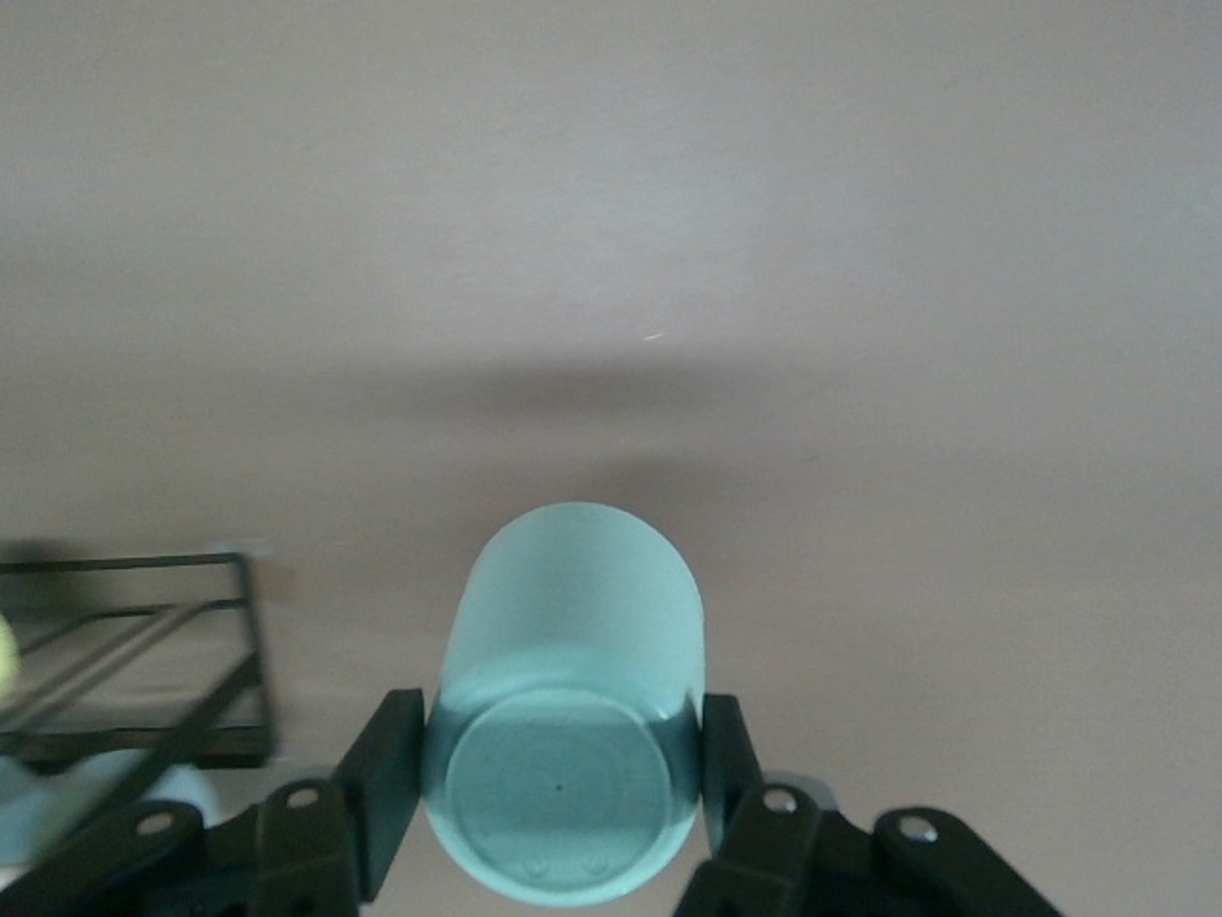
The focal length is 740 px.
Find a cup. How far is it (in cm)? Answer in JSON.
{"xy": [562, 740], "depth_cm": 14.1}
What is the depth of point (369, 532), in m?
0.414
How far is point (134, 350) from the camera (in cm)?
38.9
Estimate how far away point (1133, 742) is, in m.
0.455
